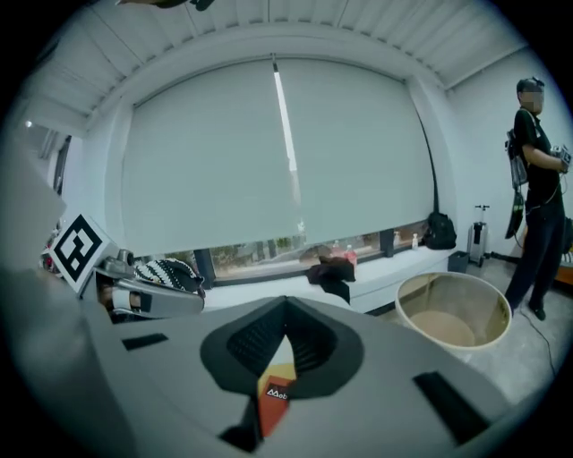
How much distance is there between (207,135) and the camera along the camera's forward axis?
2.707 feet

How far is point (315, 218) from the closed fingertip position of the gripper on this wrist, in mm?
870

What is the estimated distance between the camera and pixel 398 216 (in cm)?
104.9

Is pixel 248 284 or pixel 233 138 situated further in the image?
pixel 248 284

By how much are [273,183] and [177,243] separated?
891 millimetres

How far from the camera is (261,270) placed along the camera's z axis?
3.693ft

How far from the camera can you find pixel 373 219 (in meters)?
1.01

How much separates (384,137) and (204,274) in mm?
2009

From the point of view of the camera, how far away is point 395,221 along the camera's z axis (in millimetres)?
1046

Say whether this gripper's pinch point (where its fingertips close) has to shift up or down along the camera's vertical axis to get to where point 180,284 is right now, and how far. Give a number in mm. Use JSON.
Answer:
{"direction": "down", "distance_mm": 249}

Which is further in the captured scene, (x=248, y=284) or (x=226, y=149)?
(x=248, y=284)

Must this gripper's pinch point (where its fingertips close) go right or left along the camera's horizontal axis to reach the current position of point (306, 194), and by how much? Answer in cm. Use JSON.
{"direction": "right", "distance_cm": 12.0}

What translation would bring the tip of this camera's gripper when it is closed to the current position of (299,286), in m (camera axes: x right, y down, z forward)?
(0.071, 0.352, 0.815)

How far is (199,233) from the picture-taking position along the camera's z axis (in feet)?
2.94

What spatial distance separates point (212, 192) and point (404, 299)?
4.343 ft

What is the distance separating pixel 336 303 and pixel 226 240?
813mm

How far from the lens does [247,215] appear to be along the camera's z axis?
36.00 inches

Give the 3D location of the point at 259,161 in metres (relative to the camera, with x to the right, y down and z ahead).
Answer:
(-0.223, -0.490, 0.885)

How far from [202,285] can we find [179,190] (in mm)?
795

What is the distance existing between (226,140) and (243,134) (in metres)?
0.14

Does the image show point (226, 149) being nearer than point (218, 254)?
Yes

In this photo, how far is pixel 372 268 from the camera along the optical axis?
991 mm

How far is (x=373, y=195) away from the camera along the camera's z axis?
0.99 m

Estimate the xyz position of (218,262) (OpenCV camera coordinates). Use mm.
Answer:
(-651, 295, 1124)

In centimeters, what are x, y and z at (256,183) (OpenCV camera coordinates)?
(-23.8, -32.5, 89.9)
